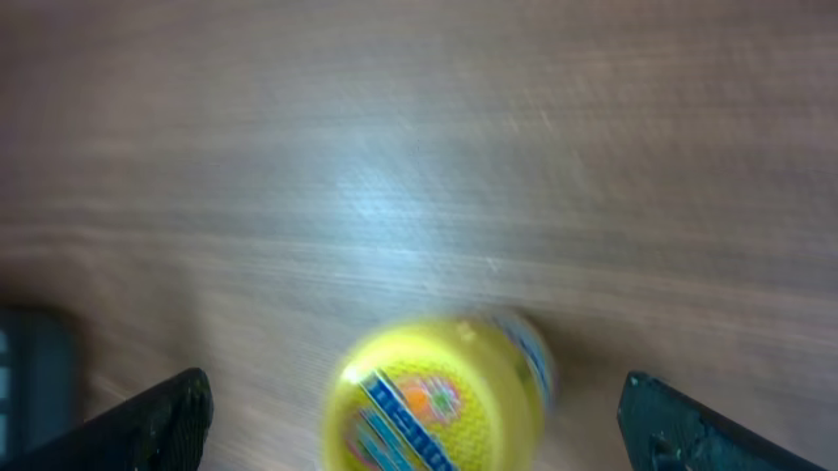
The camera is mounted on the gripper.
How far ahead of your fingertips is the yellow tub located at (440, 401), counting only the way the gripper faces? About 0.2 inches.
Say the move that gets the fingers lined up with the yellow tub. 0.3 inches right, then 0.4 inches down.
